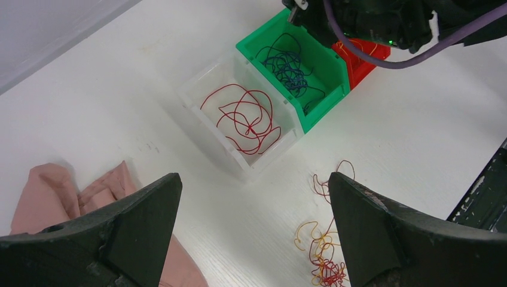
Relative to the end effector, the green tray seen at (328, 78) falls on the right.
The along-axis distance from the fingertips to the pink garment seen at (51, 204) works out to 83 mm.
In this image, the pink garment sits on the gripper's left.
